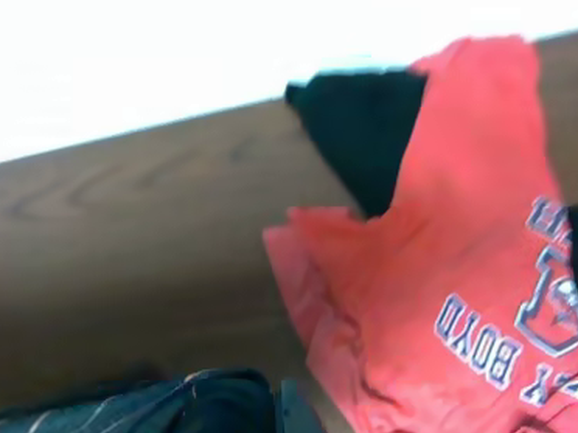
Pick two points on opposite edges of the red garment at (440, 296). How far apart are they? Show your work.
Physical size ≈ 29.3 cm
Edge pixels: (297, 331), (567, 265)
Size in pixels = √((567 − 297)² + (331 − 265)²) = 278 px
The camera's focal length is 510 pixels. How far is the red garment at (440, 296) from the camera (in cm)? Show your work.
Depth = focal length × physical size ÷ size in pixels = 510 × 29.3 ÷ 278 = 53.8 cm
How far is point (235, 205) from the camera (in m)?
0.66
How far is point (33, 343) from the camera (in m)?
0.61
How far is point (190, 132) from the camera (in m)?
0.74
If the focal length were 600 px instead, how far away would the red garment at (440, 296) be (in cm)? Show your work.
Depth = focal length × physical size ÷ size in pixels = 600 × 29.3 ÷ 278 = 63.2 cm
